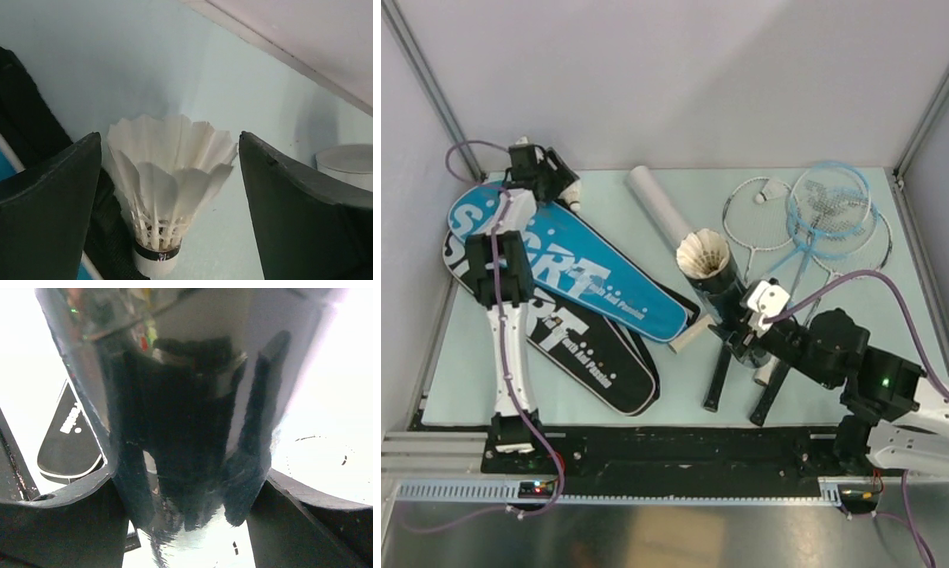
1. does the white feather shuttlecock at [166, 188] fall within 0.01 metres of gripper tips
[A] Yes
[B] No
[B]
